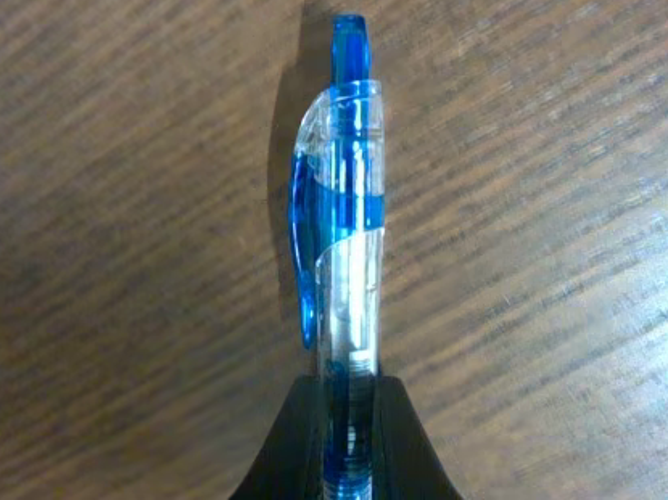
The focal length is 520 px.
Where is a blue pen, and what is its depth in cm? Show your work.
Pixel: (335, 204)
Edge pixels: (293, 257), (380, 257)
Apparent size = 380 − 293 = 87 px
True size ≈ 1.5 cm
Depth = focal length × true size ÷ apparent size = 520 × 1.5 ÷ 87 = 9.0 cm
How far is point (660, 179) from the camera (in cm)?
8.9
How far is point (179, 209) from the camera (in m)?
0.093
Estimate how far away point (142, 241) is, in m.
0.095
